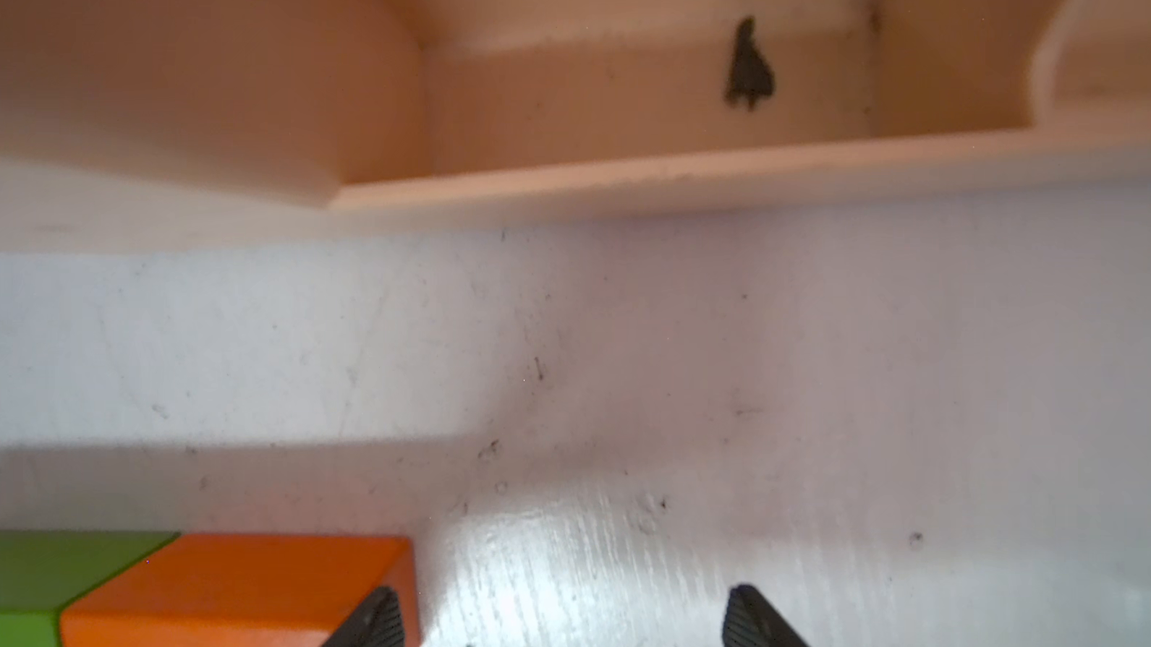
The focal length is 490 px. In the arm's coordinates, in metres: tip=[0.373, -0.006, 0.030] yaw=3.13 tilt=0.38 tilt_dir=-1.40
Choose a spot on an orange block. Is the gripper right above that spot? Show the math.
Orange block: at (189, 639)
Where the gripper would land: (578, 558)
Offset right in the image ~ -0.076 m
Offset up in the image ~ -0.006 m
Image right, in the arm's axes = (cos(yaw), sin(yaw)) = (cos(3.13), sin(3.13)) = (-1.000, 0.012)
Image up, in the arm's axes = (-sin(yaw), cos(yaw)) = (-0.012, -1.000)
Move = offset right * image right + offset up * image up = -0.076 * (-1.000, 0.012) + (-0.006) * (-0.012, -1.000) = (0.076, 0.005) m
Goal = tip + move = (0.373, -0.006) + (0.076, 0.005) = (0.449, -0.001) m
Distance to move = sqrt(0.076**2 + 0.005**2) = 0.076 m
Lined up (within 0.02 m)? 0.076 >= 0.02, so no
